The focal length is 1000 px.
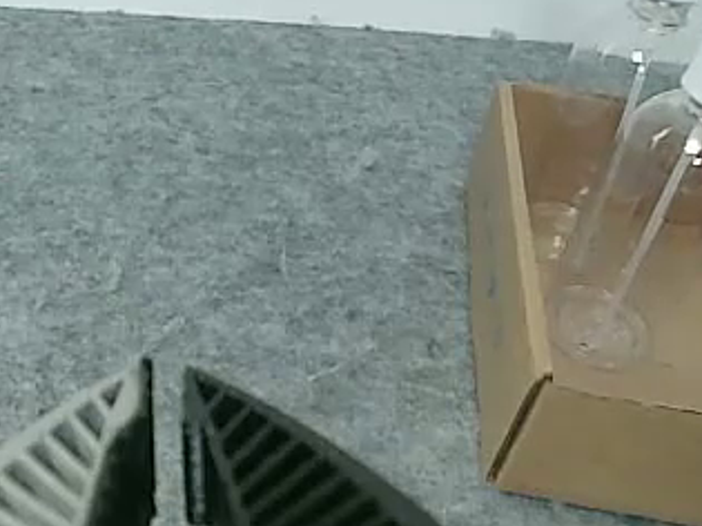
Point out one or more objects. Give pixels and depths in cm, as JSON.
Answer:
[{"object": "box", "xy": [669, 451], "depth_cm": 32.1}]

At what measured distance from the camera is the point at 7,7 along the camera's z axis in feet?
1.761

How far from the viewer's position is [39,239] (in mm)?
416

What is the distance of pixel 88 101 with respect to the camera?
49.0cm

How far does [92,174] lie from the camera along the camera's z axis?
17.77 inches

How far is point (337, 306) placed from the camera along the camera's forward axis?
1.386 feet

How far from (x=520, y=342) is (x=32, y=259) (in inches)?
7.87

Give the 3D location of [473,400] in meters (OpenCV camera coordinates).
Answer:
(0.047, 0.053, 0.399)

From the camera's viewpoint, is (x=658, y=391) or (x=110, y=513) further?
(x=658, y=391)

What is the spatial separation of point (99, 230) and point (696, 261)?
0.280 m

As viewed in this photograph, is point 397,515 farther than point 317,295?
No

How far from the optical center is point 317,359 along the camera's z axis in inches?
15.70

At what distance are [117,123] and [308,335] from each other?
0.156 m

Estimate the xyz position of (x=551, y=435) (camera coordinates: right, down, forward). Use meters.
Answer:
(0.063, 0.055, 0.329)

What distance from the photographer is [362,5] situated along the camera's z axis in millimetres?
625

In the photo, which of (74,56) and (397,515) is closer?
(397,515)

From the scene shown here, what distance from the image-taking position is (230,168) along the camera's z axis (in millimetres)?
475

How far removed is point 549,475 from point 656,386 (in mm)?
101
